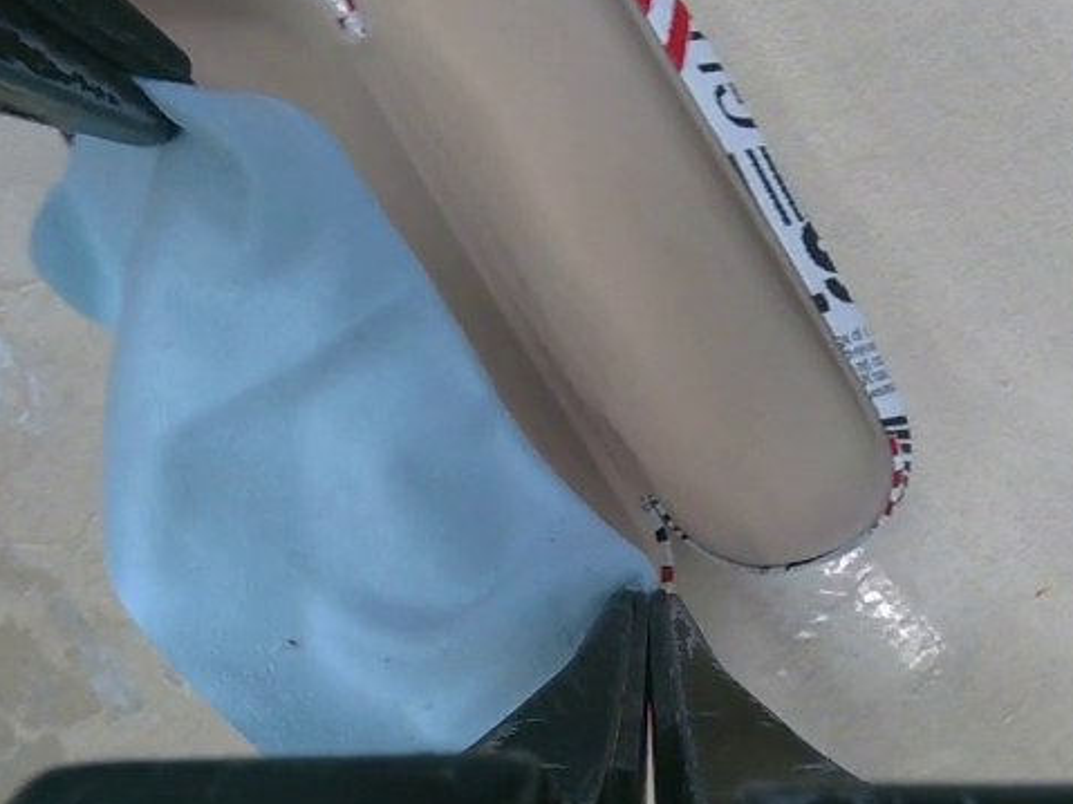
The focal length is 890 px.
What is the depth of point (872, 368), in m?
0.147
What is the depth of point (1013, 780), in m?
0.034
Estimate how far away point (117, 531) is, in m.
0.135
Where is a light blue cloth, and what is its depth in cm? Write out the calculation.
Position in the image: (350, 549)
Edges: (110, 562), (446, 312)
Span in the image = √((446 - 110)² + (562 - 312)²) = 419 px
Actual span ≈ 6.6 cm
Distance = focal length × actual span / span in the image = 890 × 6.6 / 419 = 14.0 cm
